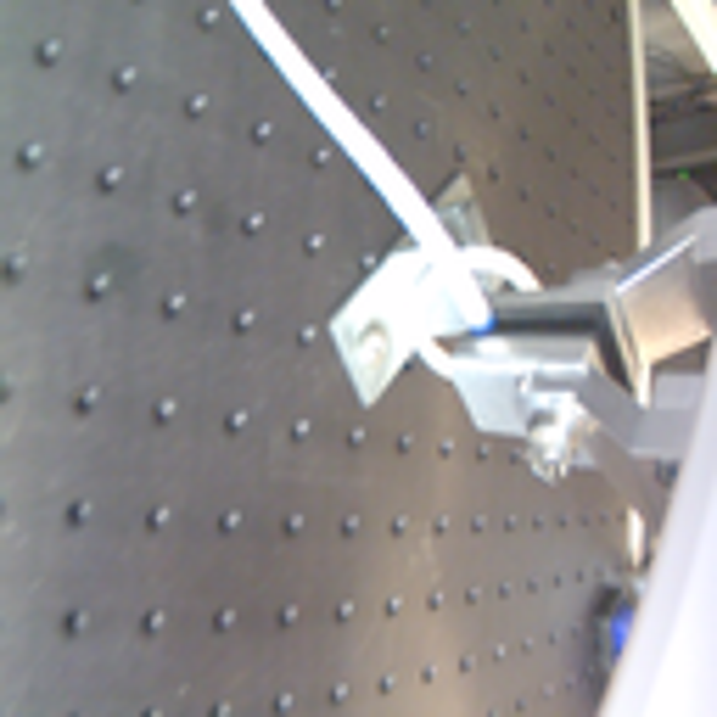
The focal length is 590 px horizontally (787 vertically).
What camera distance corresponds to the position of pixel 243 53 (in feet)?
0.614

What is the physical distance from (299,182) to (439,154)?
0.240ft

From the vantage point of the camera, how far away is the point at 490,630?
0.260 metres

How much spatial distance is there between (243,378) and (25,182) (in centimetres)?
8.1

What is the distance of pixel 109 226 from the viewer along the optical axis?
6.28 inches

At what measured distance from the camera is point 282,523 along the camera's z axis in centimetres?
19.3

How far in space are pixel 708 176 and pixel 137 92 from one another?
6.122 feet

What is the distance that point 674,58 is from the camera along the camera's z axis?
175.6cm

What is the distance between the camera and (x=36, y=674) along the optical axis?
0.466ft

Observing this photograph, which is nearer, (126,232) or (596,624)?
(126,232)

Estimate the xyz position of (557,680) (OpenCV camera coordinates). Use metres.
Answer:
(0.114, 0.135, 0.297)

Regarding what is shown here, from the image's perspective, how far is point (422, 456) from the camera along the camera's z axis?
234mm

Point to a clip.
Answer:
(417, 294)

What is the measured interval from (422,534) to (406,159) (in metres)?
0.114

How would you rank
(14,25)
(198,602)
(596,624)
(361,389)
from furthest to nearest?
(596,624)
(361,389)
(198,602)
(14,25)

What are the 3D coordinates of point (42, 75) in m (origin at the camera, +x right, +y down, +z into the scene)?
(-0.089, -0.061, 0.147)

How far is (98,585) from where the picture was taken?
6.08 inches

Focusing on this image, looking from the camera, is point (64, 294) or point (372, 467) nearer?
point (64, 294)
